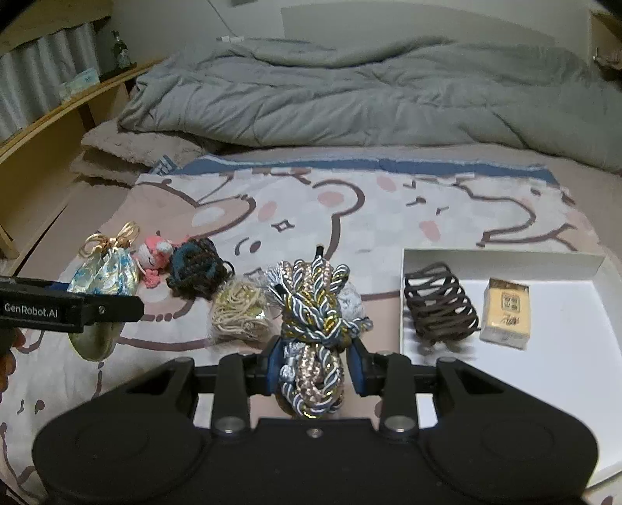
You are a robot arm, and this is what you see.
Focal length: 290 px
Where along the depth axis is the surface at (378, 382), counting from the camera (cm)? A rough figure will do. 9 cm
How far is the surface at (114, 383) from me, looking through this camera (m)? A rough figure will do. 0.27 m
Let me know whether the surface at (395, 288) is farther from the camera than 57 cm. nope
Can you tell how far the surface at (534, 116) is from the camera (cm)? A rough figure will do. 52 cm
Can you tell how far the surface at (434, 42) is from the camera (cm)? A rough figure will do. 71 cm
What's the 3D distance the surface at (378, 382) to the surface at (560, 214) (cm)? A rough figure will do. 51 cm
